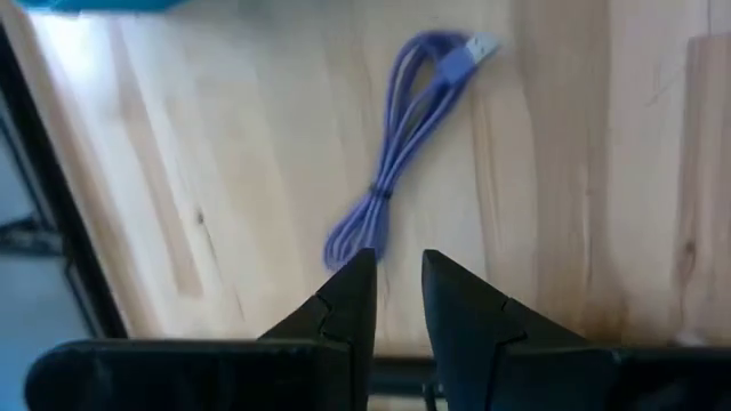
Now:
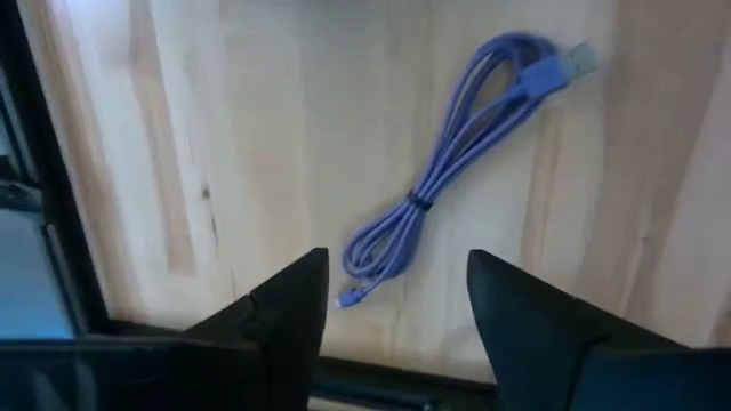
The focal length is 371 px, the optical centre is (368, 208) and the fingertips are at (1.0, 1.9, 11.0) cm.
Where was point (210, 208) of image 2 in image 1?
[206, 230]
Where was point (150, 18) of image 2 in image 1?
[133, 75]
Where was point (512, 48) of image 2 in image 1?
[429, 44]
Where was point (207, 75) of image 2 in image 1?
[186, 114]
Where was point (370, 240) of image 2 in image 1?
[345, 234]
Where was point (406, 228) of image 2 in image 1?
[372, 218]
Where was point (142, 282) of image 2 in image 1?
[157, 308]
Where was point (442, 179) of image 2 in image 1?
[394, 169]
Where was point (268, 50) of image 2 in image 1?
[232, 83]
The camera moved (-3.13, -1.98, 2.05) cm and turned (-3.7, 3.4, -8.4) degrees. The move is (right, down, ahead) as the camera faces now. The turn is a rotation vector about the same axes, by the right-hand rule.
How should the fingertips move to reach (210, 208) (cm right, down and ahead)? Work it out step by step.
In image 1: (206, 230)
Lens distortion: small
Corrected for the turn = (206, 230) rotated by (3.7, -3.4, 8.4) degrees = (179, 180)
Parallax in x = 179 - 210 = -31 px
Pixels from centre = 179 - 368 = -189 px
Depth = (focal length * move right - pixels from centre * move ahead) / parallax = (371 * (-3.13) - (-189) * 2.05) / (-31) = (-1161.23 - (-387.45)) / (-31) = -773.78 / (-31) = 25.0 cm
Right of the camera = (x - centre x) * depth / focal length = (210 - 368) * 25.0 / 371 = -10.6 cm
Down from the camera = (y - centre y) * depth / focal length = (208 - 208) * 25.0 / 371 = 0.0 cm
Offset = (right, down, depth) - fingertips = (-10.6, 0.0, 25.0) - (1.0, 1.9, 11.0) = (-11.6, -1.9, 14.0) cm
If I closed now, would that point be between the fingertips? no
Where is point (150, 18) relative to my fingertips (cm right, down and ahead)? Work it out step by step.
In image 1: (133, 75)
Lens distortion: small
Corrected for the turn = (133, 75) rotated by (3.7, -3.4, 8.4) degrees = (119, 4)
Parallax in x = 119 - 150 = -31 px
Pixels from centre = 119 - 368 = -249 px
Depth = (focal length * move right - pixels from centre * move ahead) / parallax = (371 * (-3.13) - (-249) * 2.05) / (-31) = (-1161.23 - (-510.45)) / (-31) = -650.78 / (-31) = 21.0 cm
Right of the camera: about -12.5 cm
Down from the camera: about -10.9 cm
Offset = (right, down, depth) - fingertips = (-12.5, -10.9, 21.0) - (1.0, 1.9, 11.0) = (-13.5, -12.8, 10.0) cm
If I closed now, would that point be between the fingertips? no
